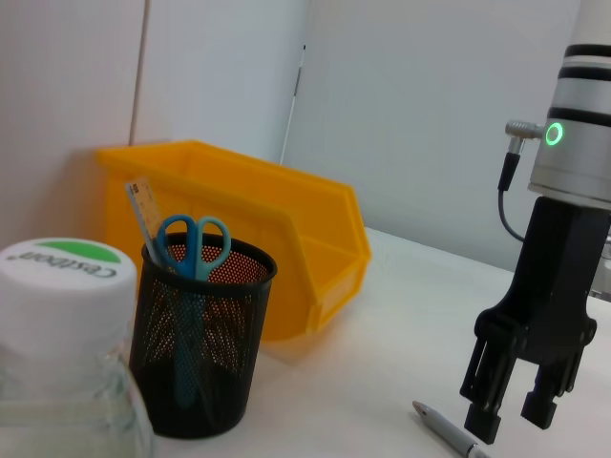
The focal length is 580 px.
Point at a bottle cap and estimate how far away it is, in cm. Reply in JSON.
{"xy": [59, 278], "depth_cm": 13.4}
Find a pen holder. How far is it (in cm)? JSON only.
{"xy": [199, 353], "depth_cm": 33.5}
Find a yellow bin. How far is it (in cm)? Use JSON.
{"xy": [285, 239], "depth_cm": 43.4}
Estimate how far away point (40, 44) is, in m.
0.42
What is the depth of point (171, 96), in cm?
59.5
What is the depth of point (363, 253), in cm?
55.3
